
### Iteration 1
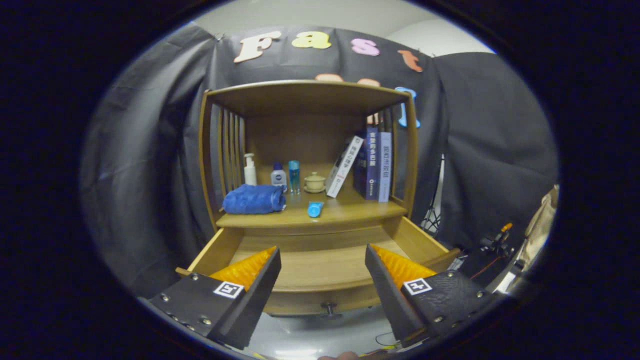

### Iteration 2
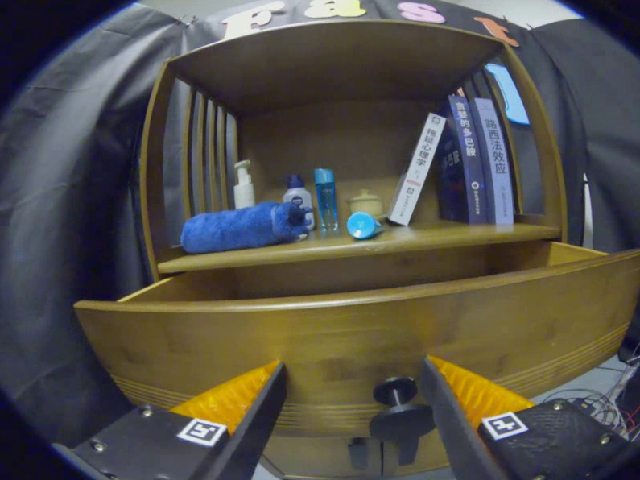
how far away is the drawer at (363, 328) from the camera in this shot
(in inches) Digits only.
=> 5.4
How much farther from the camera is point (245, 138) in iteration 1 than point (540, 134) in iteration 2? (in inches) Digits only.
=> 13.3
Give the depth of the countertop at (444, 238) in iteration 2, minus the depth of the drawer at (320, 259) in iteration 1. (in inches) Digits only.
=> -5.3
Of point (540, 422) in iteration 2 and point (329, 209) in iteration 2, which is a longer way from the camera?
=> point (329, 209) in iteration 2
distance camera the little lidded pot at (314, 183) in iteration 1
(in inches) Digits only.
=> 23.4
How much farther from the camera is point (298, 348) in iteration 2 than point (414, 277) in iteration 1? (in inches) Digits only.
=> 2.4
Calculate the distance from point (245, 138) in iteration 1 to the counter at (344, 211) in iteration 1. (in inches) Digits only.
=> 19.4
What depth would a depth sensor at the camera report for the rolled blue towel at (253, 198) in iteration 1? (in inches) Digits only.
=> 15.9
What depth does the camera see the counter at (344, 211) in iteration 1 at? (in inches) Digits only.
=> 17.5
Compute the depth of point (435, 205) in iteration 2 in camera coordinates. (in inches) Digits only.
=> 20.9
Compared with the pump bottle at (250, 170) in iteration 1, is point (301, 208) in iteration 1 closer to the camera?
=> Yes.
